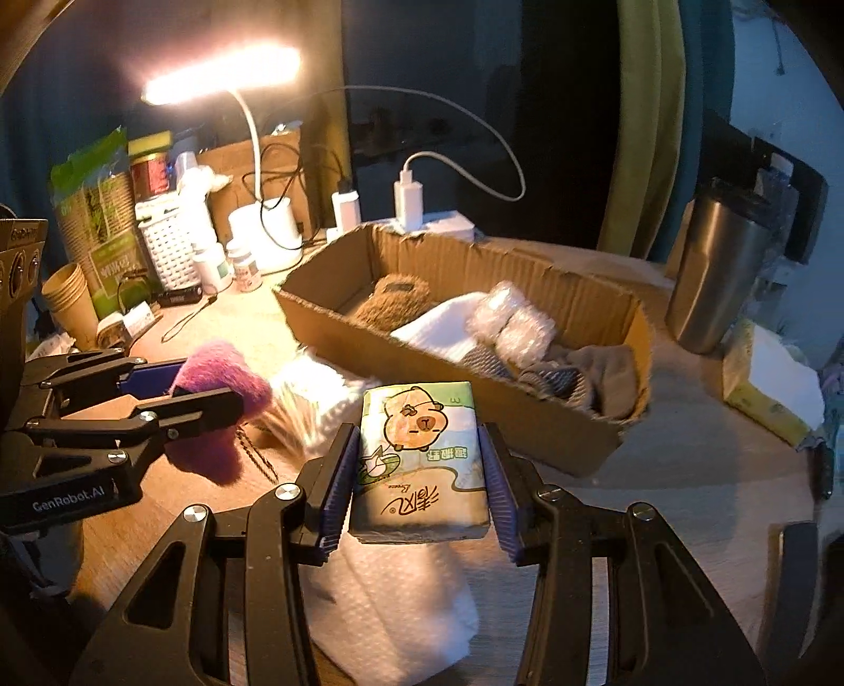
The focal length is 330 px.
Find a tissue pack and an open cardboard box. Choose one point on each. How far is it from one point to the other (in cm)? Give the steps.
Tissue pack: pixel (419, 453), depth ≈ 10.8 cm
Open cardboard box: pixel (570, 432), depth ≈ 14.6 cm
Gap in the image plane ≈ 7.6 cm
Depth gap = 14.6 − 10.8 = 3.8 cm
Total distance = √(gap in the image plane² + depth gap²) = √(7.6² + 3.8²) = 8.5 cm
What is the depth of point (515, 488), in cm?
7.9
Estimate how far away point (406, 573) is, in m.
0.13
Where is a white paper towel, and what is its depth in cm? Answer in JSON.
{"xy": [390, 596], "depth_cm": 12.0}
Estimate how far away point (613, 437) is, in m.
0.13
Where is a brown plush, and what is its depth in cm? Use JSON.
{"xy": [390, 306], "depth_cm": 25.1}
